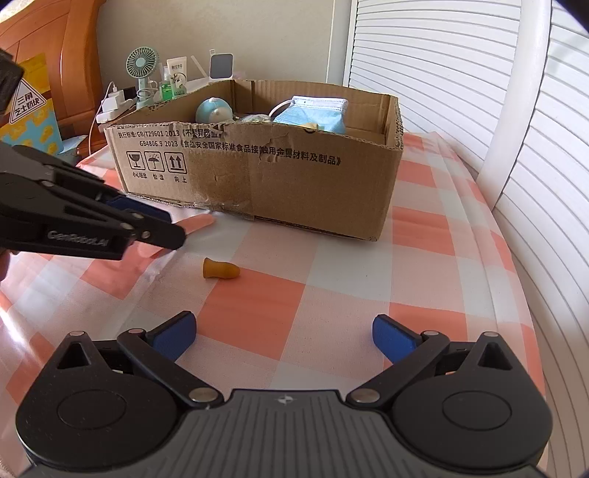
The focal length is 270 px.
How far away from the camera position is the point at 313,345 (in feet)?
0.48

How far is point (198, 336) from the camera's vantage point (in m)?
0.15

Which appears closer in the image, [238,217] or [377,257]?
[377,257]

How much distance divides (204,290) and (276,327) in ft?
0.17

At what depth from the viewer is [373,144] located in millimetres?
146

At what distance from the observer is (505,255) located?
0.20 m

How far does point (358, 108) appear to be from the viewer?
0.34 metres

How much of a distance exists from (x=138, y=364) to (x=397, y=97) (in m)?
0.39

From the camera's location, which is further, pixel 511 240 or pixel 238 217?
pixel 511 240

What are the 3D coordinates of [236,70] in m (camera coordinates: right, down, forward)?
(-0.173, -0.649, 0.815)

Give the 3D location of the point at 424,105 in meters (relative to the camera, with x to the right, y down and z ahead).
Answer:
(0.288, -0.305, 0.457)

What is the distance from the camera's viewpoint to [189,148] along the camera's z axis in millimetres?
187

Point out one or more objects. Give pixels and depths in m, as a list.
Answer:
- strip (199, 223): 0.217 m
- plug (221, 268): 0.176 m
- small fan (142, 70): 0.599 m

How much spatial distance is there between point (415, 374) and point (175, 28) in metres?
1.08

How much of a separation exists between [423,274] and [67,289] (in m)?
0.27

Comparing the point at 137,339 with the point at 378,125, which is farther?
the point at 378,125

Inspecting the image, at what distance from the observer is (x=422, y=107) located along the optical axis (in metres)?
0.47

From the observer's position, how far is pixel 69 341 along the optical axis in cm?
6.7
